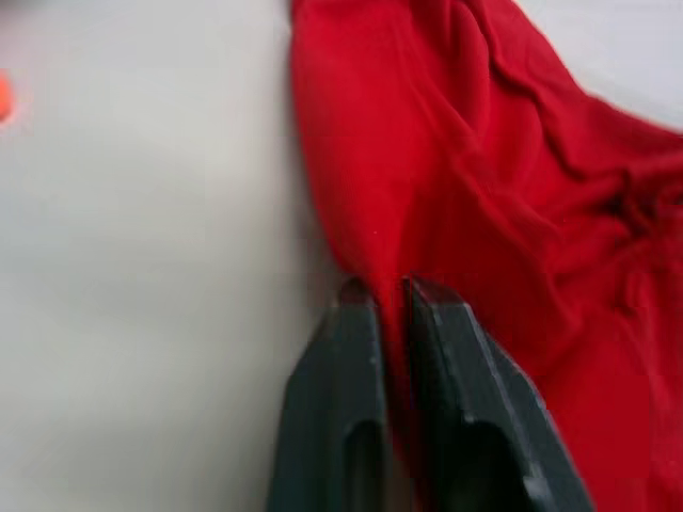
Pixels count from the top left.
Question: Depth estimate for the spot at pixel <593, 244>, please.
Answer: Around 14.1 cm.

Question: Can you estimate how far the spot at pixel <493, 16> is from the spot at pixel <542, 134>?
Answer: Around 7.0 cm.

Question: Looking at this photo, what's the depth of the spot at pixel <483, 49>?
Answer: Around 17.5 cm.

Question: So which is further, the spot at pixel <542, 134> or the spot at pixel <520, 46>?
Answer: The spot at pixel <520, 46>.

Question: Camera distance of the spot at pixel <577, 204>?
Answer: Around 15.2 cm.

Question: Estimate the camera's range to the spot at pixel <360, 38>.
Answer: Around 16.5 cm.

